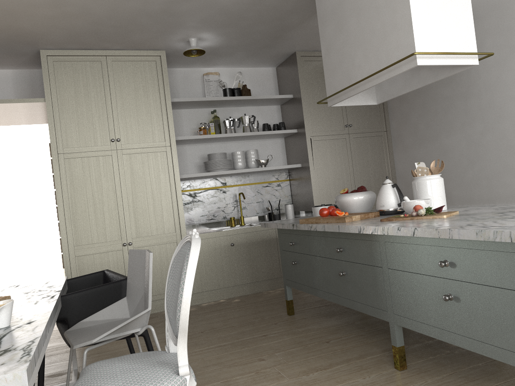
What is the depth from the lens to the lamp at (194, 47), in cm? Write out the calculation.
Edges: (183, 52), (205, 52)
Actual size across the line of sight: about 19.4 cm
Size in pixels = 205 - 183 = 22 px
Focal length: about 450 px
Distance from the camera = focal length * actual size / size in pixels = 450 * 19.4 / 22 = 396.8 cm
